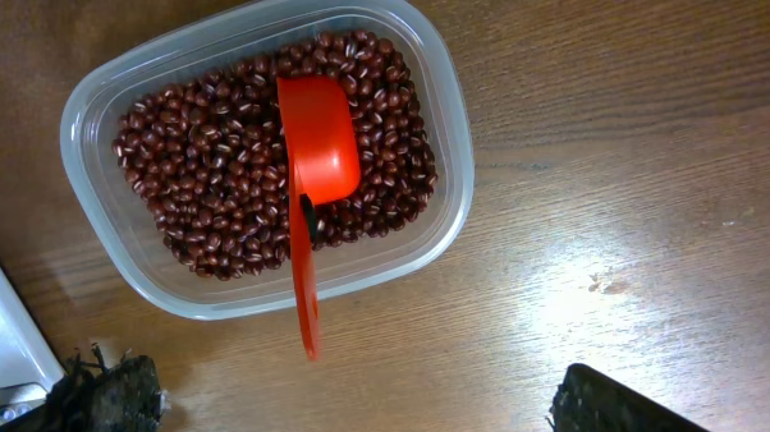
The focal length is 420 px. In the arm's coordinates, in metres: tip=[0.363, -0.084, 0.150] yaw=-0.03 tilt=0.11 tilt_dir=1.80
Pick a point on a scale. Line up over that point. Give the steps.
Scale: at (10, 370)
Spot straight below the gripper: (370, 228)
Gap right in the picture ≈ -0.239 m
Gap up in the picture ≈ -0.114 m
Picture right, in the arm's axes = (cos(yaw), sin(yaw)) = (cos(-0.03), sin(-0.03)) = (1.000, -0.030)
Picture up, in the arm's axes = (-sin(yaw), cos(yaw)) = (0.030, 1.000)
Move = gap right × picture right + gap up × picture up = -0.239 × (1.000, -0.030) + (-0.114) × (0.030, 1.000) = (-0.242, -0.107) m
New position = tip + move = (0.363, -0.084) + (-0.242, -0.107) = (0.121, -0.191) m
Length of the move = √((-0.242)² + (-0.107)²) = 0.265 m
Lined up before the move (within 0.02 m)? 0.265 ≥ 0.02, so no
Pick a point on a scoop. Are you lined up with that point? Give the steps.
Scoop: at (314, 109)
Spot straight below the gripper: (370, 228)
Gap right in the picture ≈ -0.024 m
Gap up in the picture ≈ 0.055 m
Picture right, in the arm's axes = (cos(yaw), sin(yaw)) = (cos(-0.03), sin(-0.03)) = (1.000, -0.030)
Picture up, in the arm's axes = (-sin(yaw), cos(yaw)) = (0.030, 1.000)
Move = gap right × picture right + gap up × picture up = -0.024 × (1.000, -0.030) + 0.055 × (0.030, 1.000) = (-0.022, 0.056) m
New position = tip + move = (0.363, -0.084) + (-0.022, 0.056) = (0.341, -0.028) m
Length of the move = √((-0.022)² + 0.056²) = 0.060 m
Lined up (within 0.02 m)? 0.060 ≥ 0.02, so no
